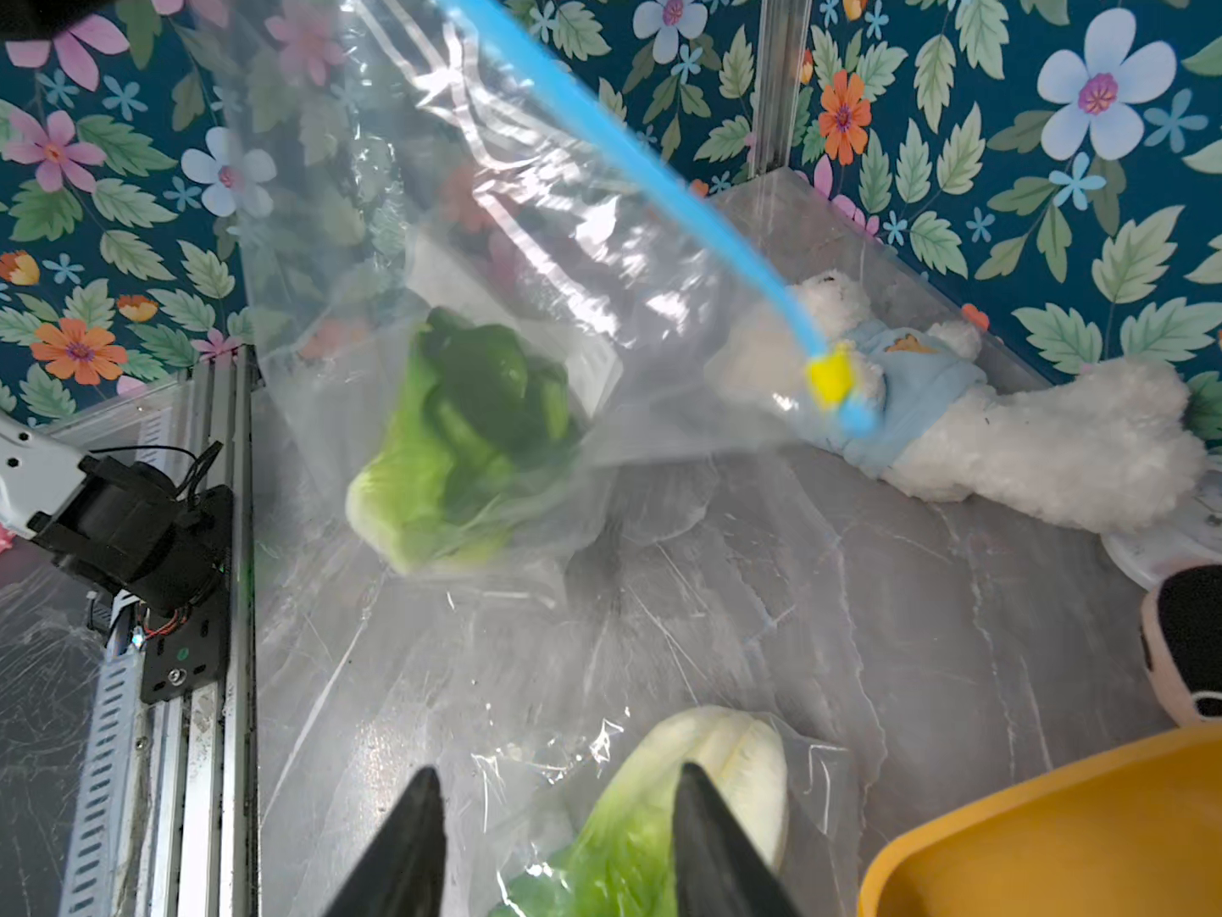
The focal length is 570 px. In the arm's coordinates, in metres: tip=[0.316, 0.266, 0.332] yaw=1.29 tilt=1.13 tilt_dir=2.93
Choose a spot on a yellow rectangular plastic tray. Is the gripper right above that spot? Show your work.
Yellow rectangular plastic tray: pixel (1137, 872)
Where the gripper would land: (618, 896)
Error right in the picture ~ 0.275 m
Error up in the picture ~ 0.012 m
Picture right, in the arm's axes = (cos(yaw), sin(yaw)) = (cos(1.29), sin(1.29)) = (0.277, 0.961)
Picture up, in the arm's axes = (-sin(yaw), cos(yaw)) = (-0.961, 0.277)
Move = error right * picture right + error up * picture up = 0.275 * (0.277, 0.961) + 0.012 * (-0.961, 0.277) = (0.065, 0.268) m
New position = tip + move = (0.316, 0.266) + (0.065, 0.268) = (0.381, 0.534) m
Distance to move = sqrt(0.065**2 + 0.268**2) = 0.276 m
Lined up (within 0.02 m)? 0.276 >= 0.02, so no
